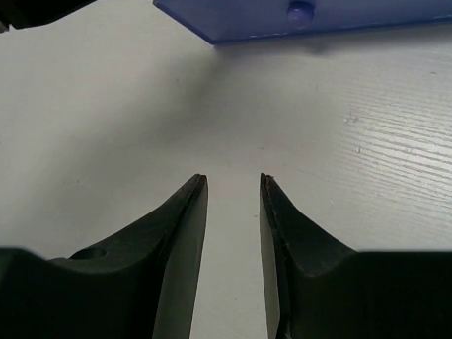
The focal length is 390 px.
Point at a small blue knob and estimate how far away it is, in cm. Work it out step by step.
Pixel: (300, 11)
Opposite edges: (301, 1), (301, 28)
Span in pixels = 28 - 1 = 27 px
Actual span ~ 1.8 cm
Distance from the camera = focal length * actual span / span in pixels = 390 * 1.8 / 27 = 26.0 cm
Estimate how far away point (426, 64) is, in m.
0.250
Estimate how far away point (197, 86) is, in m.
0.363
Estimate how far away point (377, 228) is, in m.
0.242
